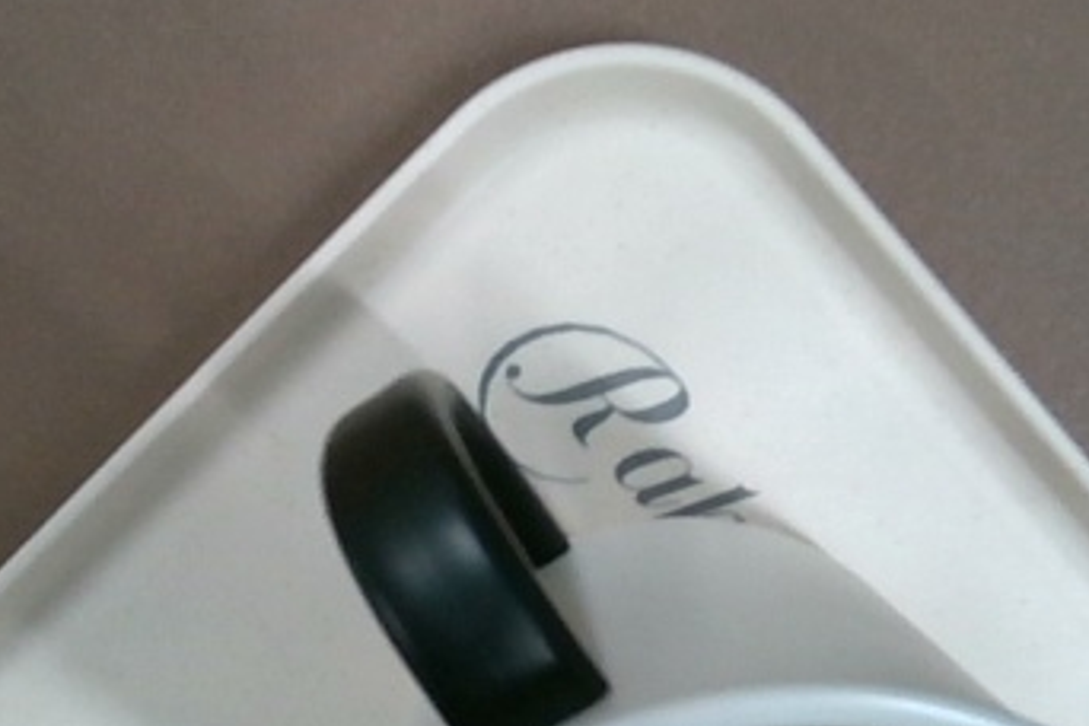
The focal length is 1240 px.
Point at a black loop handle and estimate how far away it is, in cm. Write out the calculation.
Pixel: (460, 568)
Edge pixels: (360, 404), (556, 724)
Size in pixels = sqrt((556 - 360)^2 + (724 - 404)^2) = 375 px
Real size ≈ 3.8 cm
Depth = focal length * real size / size in pixels = 1240 * 3.8 / 375 = 12.6 cm
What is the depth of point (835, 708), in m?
0.113
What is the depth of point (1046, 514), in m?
0.188
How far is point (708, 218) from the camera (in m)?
0.178
